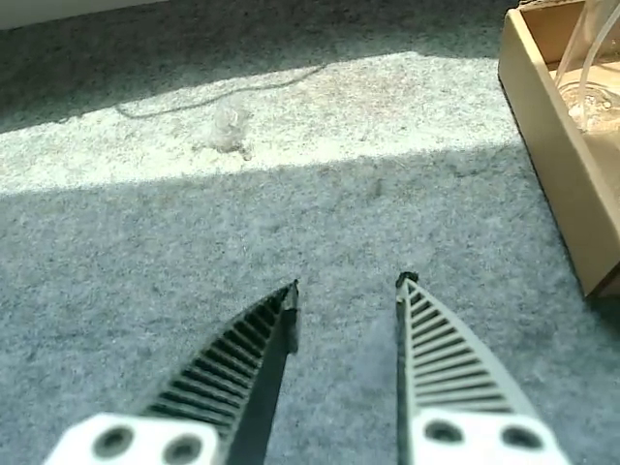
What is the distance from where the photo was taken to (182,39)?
332mm

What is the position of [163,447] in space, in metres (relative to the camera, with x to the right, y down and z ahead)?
(-0.024, 0.036, 0.073)

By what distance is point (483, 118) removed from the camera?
24.7 cm

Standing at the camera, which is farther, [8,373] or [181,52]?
[181,52]

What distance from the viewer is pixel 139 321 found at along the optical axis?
21.7cm

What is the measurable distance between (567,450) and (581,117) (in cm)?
16.8

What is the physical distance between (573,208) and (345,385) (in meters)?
0.12

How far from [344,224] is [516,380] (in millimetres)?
104

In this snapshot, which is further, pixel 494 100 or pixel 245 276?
pixel 494 100

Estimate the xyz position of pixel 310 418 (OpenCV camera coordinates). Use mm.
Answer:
(0, 77, 182)

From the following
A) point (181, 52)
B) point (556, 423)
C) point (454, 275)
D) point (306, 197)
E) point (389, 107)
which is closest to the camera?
point (556, 423)

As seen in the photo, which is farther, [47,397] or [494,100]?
[494,100]

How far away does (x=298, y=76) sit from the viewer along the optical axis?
0.29 m

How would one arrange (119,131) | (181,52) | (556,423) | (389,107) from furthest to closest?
(181,52), (119,131), (389,107), (556,423)

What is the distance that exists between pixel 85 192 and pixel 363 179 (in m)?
0.17

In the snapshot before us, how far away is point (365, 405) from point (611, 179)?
0.16m

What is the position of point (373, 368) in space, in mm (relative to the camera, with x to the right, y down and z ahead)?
(27, 58, 188)

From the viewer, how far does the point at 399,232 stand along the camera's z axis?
0.718 ft

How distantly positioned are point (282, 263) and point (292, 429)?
0.252 ft

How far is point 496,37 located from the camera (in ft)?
0.92

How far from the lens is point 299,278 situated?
215 millimetres

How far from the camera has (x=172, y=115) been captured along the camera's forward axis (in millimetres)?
290

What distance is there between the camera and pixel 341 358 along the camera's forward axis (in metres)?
0.19
